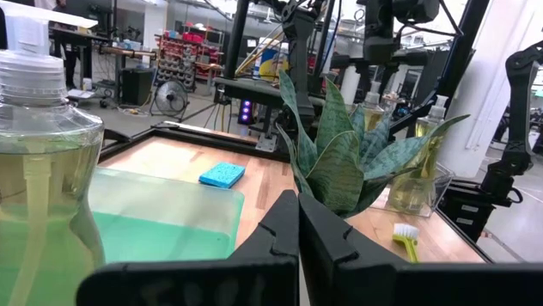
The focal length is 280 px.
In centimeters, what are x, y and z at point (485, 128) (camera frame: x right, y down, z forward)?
(234.7, -26.9, 300.1)

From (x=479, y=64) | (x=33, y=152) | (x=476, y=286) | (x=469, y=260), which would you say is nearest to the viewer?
(x=476, y=286)

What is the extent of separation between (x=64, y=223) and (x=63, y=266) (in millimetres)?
27

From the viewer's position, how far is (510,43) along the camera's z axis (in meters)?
2.69

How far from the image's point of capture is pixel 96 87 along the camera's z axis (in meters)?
3.20

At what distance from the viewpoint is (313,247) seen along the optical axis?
0.255 ft

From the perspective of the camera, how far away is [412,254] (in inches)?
16.28

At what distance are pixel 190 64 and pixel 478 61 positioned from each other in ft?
11.24

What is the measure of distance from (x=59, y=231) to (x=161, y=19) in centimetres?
445.9

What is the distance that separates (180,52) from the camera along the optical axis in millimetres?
3796

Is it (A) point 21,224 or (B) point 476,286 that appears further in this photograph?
(A) point 21,224

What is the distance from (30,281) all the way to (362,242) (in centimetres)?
19.6

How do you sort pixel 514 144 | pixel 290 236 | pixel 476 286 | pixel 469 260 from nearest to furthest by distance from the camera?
pixel 476 286
pixel 290 236
pixel 469 260
pixel 514 144

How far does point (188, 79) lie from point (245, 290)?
13.565 feet

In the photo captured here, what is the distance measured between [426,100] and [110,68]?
419.4cm

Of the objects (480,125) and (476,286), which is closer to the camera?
(476,286)

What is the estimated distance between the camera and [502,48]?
273.5 centimetres

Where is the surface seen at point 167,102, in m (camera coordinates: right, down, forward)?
(-1.175, -0.570, 3.168)

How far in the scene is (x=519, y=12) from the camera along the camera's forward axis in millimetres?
2612

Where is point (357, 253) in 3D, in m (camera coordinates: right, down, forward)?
(0.019, 0.022, 0.061)

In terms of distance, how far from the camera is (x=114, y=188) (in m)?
0.36

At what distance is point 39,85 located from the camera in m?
0.15

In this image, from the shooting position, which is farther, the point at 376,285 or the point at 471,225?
the point at 471,225
